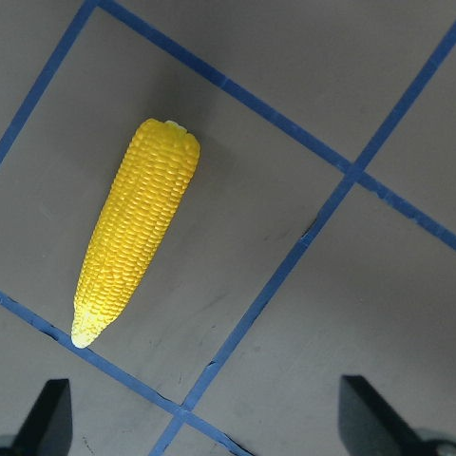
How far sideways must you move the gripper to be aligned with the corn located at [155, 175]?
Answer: 2 centimeters to the left
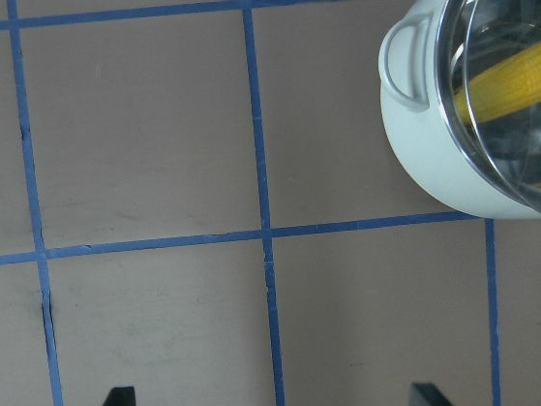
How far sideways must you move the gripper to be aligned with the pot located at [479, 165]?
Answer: 17 centimeters to the right
